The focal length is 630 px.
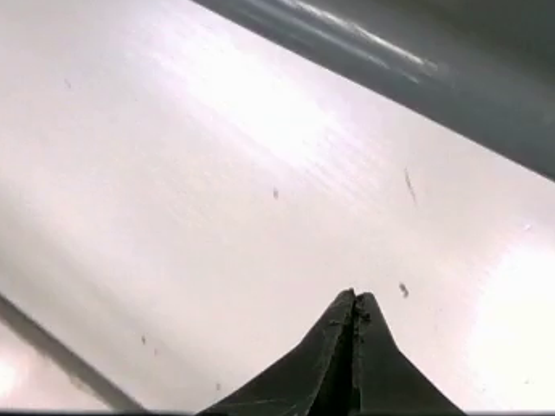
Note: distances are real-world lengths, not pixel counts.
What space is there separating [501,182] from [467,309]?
70mm

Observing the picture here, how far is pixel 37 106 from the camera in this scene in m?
0.382

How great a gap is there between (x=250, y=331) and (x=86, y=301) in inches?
4.66

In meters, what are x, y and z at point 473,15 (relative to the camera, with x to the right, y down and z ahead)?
(0.081, -0.080, 0.254)

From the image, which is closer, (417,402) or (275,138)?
(417,402)

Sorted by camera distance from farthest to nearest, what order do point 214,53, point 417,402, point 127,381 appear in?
1. point 127,381
2. point 214,53
3. point 417,402

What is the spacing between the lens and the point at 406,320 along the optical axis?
0.322m

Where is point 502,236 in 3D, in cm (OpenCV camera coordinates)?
(10.5, 1.3, 28.2)

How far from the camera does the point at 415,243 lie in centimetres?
30.4

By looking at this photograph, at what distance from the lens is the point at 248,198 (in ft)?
1.114

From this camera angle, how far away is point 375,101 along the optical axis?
0.288 m

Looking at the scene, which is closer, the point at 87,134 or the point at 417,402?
the point at 417,402

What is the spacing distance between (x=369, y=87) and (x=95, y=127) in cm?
17.4

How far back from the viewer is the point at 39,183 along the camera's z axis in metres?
0.404

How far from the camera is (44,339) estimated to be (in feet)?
1.489

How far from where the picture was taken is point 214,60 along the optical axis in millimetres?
319

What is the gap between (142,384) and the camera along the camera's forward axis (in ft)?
1.418

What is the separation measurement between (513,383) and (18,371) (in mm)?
348

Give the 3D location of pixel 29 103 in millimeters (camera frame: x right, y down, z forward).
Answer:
(-138, -59, 384)

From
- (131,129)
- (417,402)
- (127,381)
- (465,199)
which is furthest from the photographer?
(127,381)

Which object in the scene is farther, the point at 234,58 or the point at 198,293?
the point at 198,293

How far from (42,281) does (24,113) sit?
114mm

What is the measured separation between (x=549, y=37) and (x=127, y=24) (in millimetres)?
206
